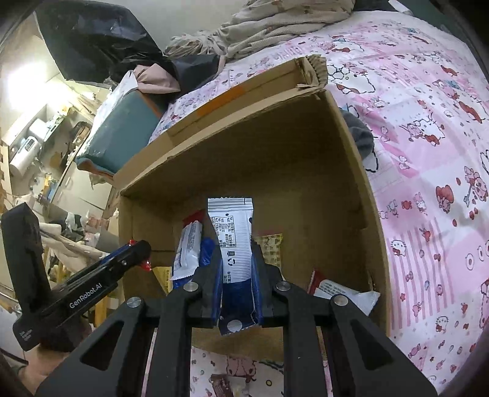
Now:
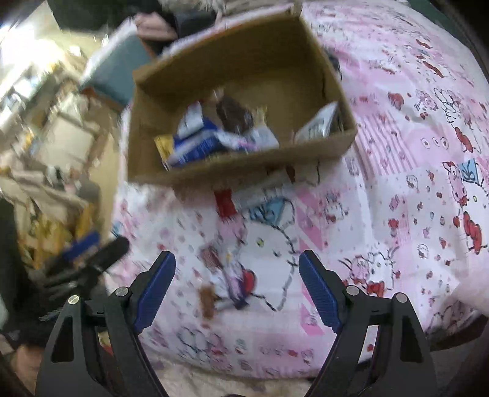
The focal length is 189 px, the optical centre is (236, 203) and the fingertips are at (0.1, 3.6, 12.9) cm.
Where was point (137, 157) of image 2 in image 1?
[136, 289]
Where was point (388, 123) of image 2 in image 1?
[433, 240]
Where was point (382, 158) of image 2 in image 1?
[416, 301]
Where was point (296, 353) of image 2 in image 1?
out of view
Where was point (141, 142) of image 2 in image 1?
[137, 271]
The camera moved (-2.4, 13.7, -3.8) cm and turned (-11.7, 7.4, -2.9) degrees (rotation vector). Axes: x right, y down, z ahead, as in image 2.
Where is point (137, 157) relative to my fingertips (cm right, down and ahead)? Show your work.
In image 1: (136, 289)
Lens distortion: too large to triangulate
Depth by eye: about 25.3 cm
Right of the camera: about -15.0 cm
Down from the camera: about -6.9 cm
Offset = (right, down, depth) - fingertips = (-15.0, -6.9, 25.3) - (0.1, 3.6, 12.9) = (-15.1, -10.5, 12.4) cm
Between the fingers? no
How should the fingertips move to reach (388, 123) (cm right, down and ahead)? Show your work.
In image 1: (433, 240)
Lens distortion: too large to triangulate
Depth by eye: about 18.1 cm
Right of the camera: about 21.2 cm
Down from the camera: about -11.2 cm
Offset = (right, down, depth) - fingertips = (21.2, -11.2, 18.1) - (0.1, 3.6, 12.9) = (21.1, -14.8, 5.2) cm
Between the fingers? no
